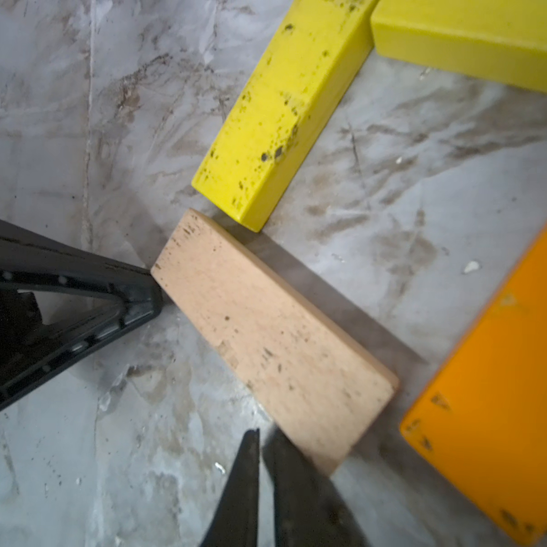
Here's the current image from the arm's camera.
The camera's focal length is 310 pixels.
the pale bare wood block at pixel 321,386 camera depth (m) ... 0.081
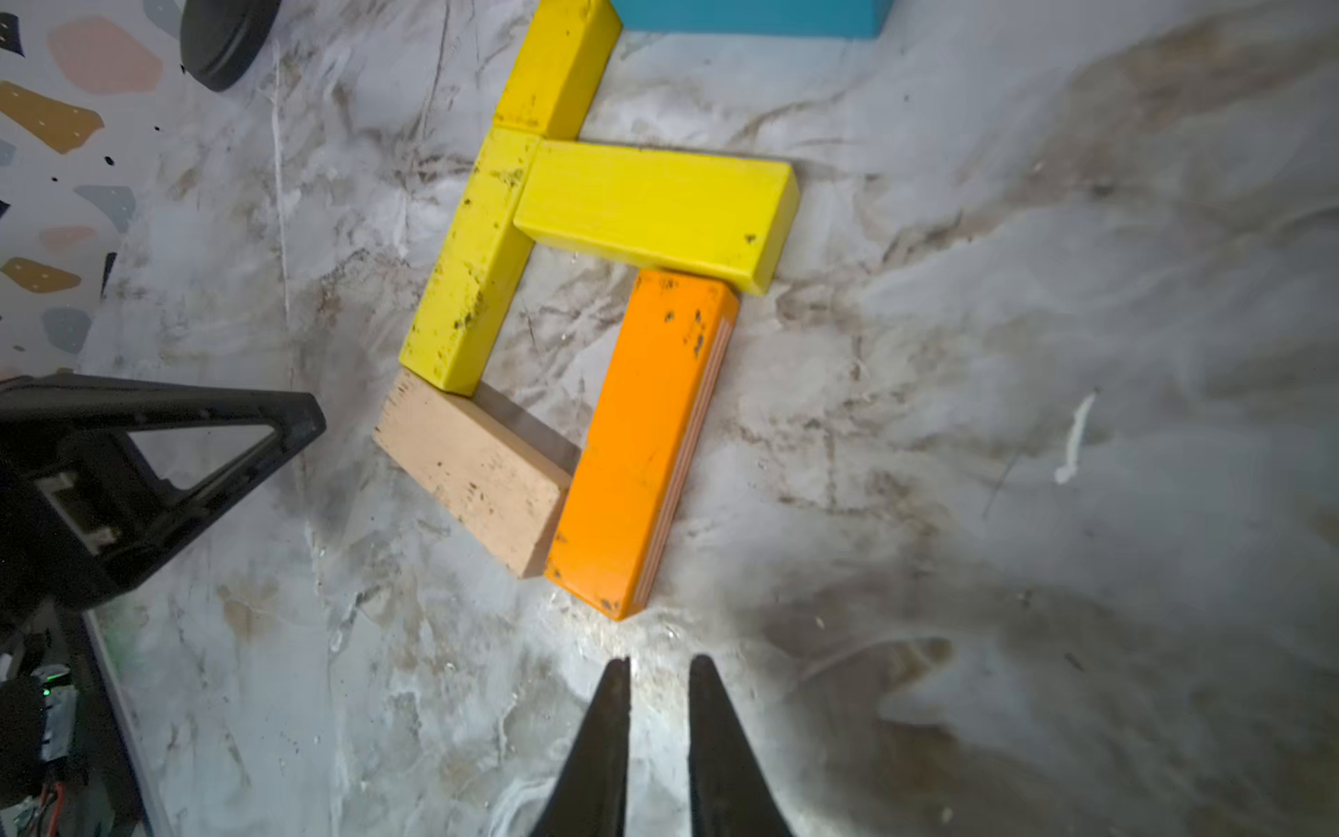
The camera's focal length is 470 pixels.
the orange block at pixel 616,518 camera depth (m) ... 0.126
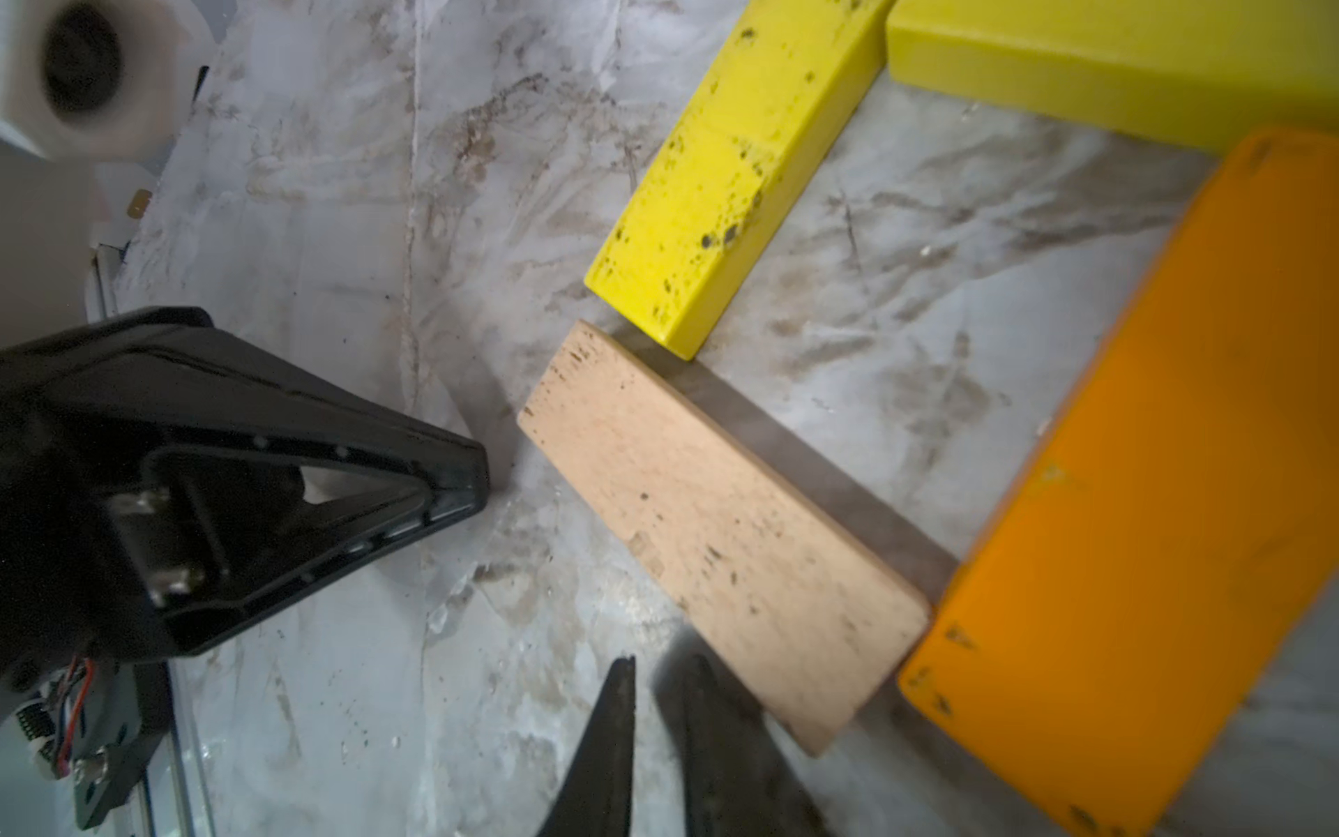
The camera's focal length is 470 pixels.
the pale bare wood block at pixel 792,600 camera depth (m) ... 0.079
